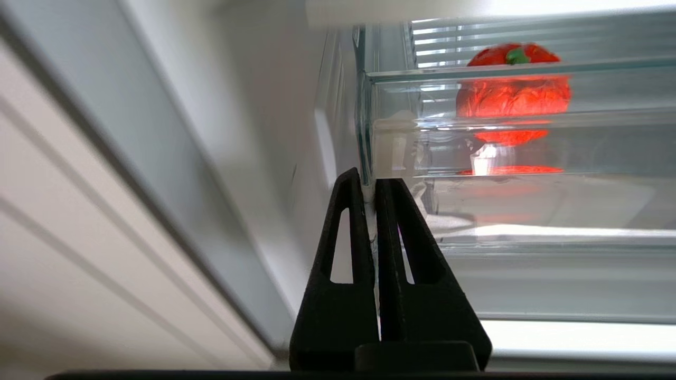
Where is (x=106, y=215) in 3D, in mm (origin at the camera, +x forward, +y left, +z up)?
(179, 122, -15)

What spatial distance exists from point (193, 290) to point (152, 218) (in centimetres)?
8.6

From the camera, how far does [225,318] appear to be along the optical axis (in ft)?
0.93

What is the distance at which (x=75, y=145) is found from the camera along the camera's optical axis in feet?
0.47

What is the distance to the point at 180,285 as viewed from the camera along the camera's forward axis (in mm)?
241

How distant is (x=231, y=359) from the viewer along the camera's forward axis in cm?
38.3

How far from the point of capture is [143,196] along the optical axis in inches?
6.73

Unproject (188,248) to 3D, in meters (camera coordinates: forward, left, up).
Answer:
(0.206, 0.091, -0.037)

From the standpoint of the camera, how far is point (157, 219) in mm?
184

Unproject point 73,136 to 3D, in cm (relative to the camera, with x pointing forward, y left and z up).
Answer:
(13.9, 10.9, 2.0)

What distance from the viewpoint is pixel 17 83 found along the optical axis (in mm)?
118

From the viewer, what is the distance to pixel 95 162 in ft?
0.49

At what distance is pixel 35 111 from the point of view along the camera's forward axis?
12.8 centimetres
